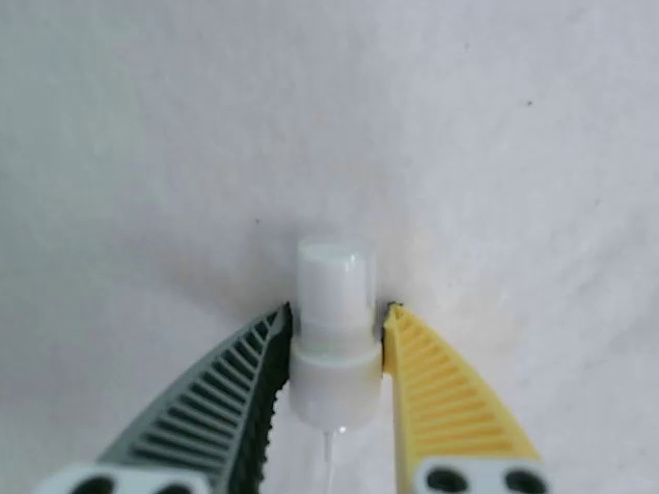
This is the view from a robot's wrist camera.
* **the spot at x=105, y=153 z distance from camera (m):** 0.130
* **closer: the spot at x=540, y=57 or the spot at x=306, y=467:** spot at x=540, y=57
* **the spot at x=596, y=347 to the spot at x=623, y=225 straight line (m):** 0.040
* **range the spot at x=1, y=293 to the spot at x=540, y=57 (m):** 0.171
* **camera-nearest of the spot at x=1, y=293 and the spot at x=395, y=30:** spot at x=395, y=30
